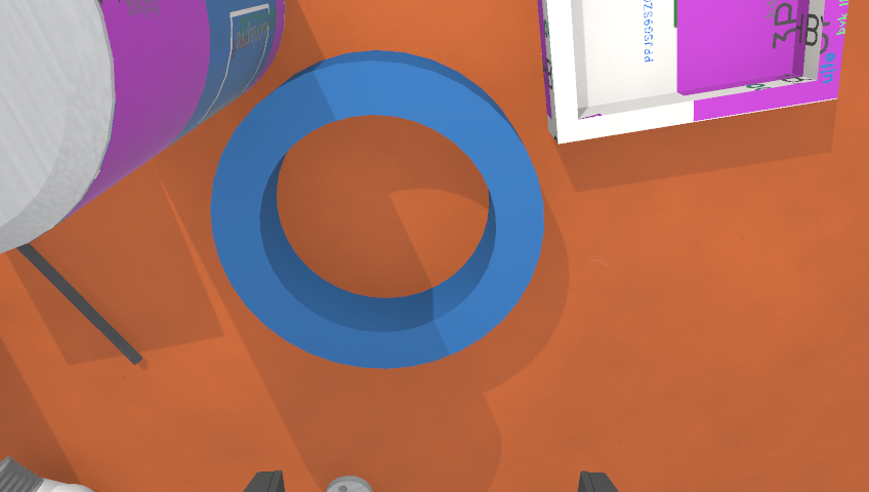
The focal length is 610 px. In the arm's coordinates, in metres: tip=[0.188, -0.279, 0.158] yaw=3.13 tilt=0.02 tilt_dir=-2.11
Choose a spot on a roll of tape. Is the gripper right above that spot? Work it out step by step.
Roll of tape: at (335, 309)
Going straight down, the gripper lands at: (428, 273)
Offset right in the image ~ -0.034 m
Offset up in the image ~ -0.006 m
Image right, in the arm's axes = (cos(yaw), sin(yaw)) = (cos(3.13), sin(3.13)) = (-1.000, 0.012)
Image up, in the arm's axes = (-sin(yaw), cos(yaw)) = (-0.012, -1.000)
Move = offset right * image right + offset up * image up = -0.034 * (-1.000, 0.012) + (-0.006) * (-0.012, -1.000) = (0.034, 0.006) m
Goal = tip + move = (0.188, -0.279) + (0.034, 0.006) = (0.222, -0.273) m
Length of the move = sqrt(0.034**2 + 0.006**2) = 0.035 m
Lined up (within 0.02 m)? 0.035 >= 0.02, so no
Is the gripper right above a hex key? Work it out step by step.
Hex key: at (79, 302)
Going straight down, the gripper lands at: (428, 273)
Offset right in the image ~ -0.132 m
Offset up in the image ~ -0.011 m
Image right, in the arm's axes = (cos(yaw), sin(yaw)) = (cos(3.13), sin(3.13)) = (-1.000, 0.012)
Image up, in the arm's axes = (-sin(yaw), cos(yaw)) = (-0.012, -1.000)
Move = offset right * image right + offset up * image up = -0.132 * (-1.000, 0.012) + (-0.011) * (-0.012, -1.000) = (0.132, 0.009) m
Goal = tip + move = (0.188, -0.279) + (0.132, 0.009) = (0.320, -0.270) m
Length of the move = sqrt(0.132**2 + 0.009**2) = 0.132 m
Lined up (within 0.02 m)? 0.132 >= 0.02, so no
